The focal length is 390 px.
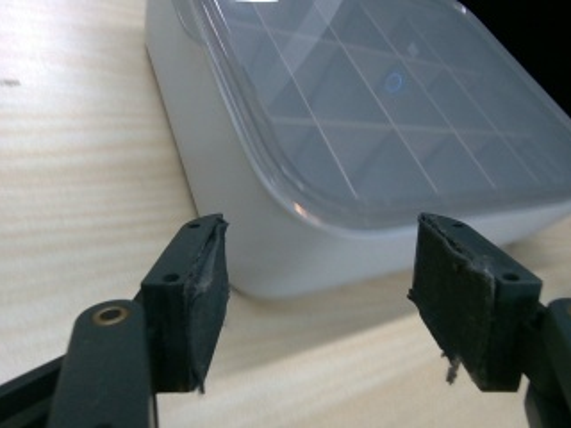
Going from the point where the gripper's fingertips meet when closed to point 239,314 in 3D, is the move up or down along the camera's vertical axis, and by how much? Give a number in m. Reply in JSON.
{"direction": "down", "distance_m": 0.042}

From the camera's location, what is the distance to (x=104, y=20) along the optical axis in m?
0.264

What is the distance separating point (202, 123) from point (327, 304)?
0.118m

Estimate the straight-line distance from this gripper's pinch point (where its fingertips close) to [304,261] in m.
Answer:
0.051

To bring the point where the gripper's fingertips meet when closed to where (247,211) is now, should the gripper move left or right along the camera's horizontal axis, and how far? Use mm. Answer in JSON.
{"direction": "left", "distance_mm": 27}

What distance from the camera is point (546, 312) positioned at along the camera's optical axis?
6.6 cm

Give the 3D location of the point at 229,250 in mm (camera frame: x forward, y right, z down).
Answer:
(179, -26, 17)

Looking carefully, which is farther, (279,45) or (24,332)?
(279,45)

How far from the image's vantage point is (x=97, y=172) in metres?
0.199

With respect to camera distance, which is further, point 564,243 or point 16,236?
point 564,243

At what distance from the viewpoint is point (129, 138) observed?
0.220m

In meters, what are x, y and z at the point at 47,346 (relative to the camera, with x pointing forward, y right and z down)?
(0.149, -0.092, 0.051)

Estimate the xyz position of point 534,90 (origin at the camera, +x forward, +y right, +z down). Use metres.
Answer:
(0.331, 0.216, -0.108)

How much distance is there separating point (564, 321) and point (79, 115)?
0.757 feet

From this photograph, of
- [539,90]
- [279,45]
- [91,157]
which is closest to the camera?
[91,157]

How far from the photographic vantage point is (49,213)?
6.96 inches

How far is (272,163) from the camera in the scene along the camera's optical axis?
0.457 ft

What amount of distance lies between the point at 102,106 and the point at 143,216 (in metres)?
0.076

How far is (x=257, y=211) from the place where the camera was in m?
0.152

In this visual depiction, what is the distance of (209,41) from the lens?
16.2 centimetres

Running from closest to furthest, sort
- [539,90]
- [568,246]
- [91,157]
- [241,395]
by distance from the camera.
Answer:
[241,395]
[91,157]
[539,90]
[568,246]

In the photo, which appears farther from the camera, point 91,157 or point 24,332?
point 91,157

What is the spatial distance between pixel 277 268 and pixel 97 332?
0.365 feet

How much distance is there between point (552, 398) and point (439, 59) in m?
0.318

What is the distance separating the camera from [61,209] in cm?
18.0

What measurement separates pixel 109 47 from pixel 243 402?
22.9 centimetres

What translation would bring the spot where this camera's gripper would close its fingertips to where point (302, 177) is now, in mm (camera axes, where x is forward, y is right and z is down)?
(27, -5, -21)
